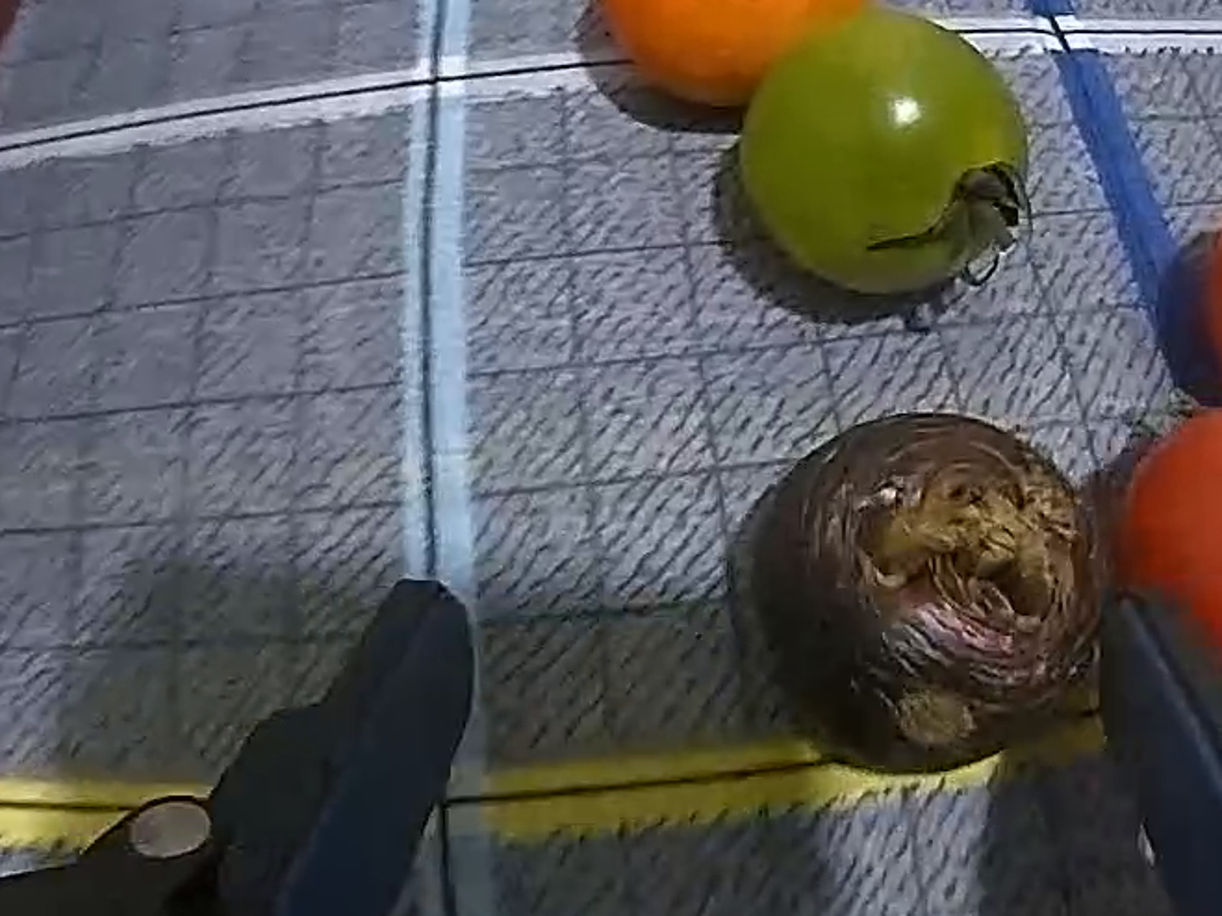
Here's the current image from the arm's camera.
the dark brown wrinkled round fruit seen at (x=926, y=572) measured width: 4 cm
